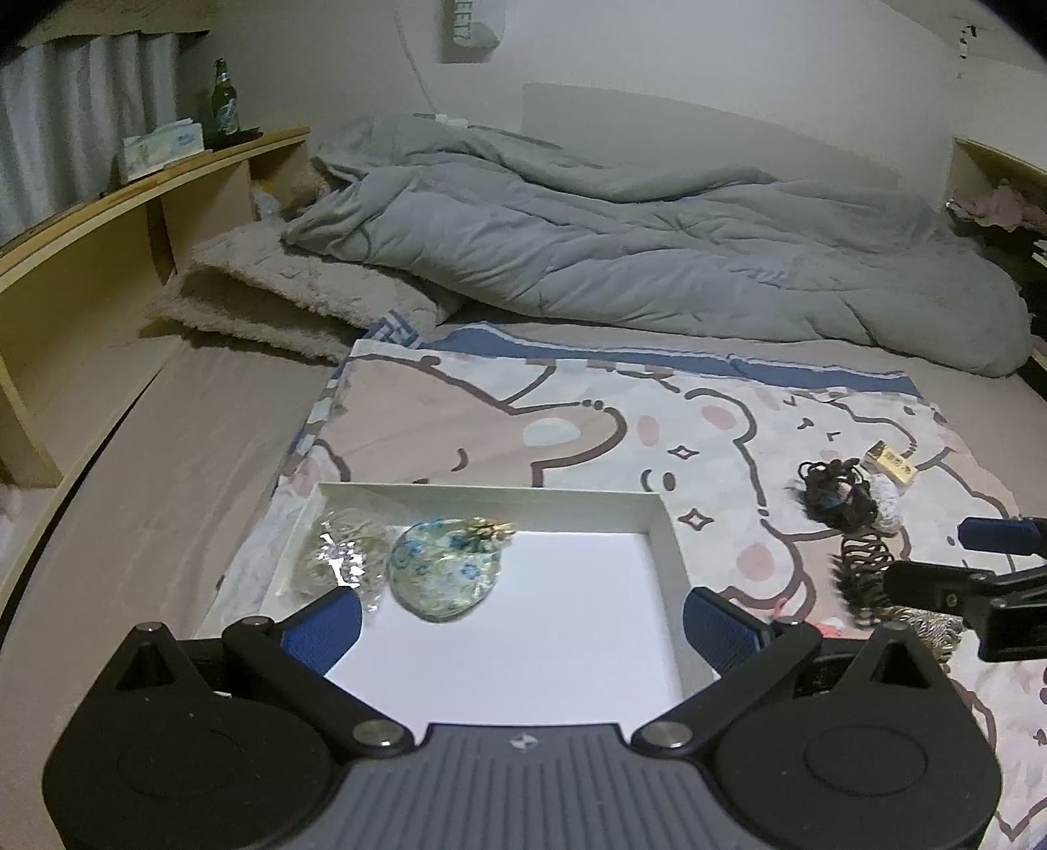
For a two-finger grasp, how wide is the floral pouch?
a) 3.2 cm
b) 8.9 cm
c) 1.9 cm
d) 5.3 cm
b
Identify the one closer to the camera: the floral pouch or the grey duvet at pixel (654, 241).
a) the floral pouch
b) the grey duvet
a
which one is more distant the white tray or the beige pillow
a) the beige pillow
b) the white tray
a
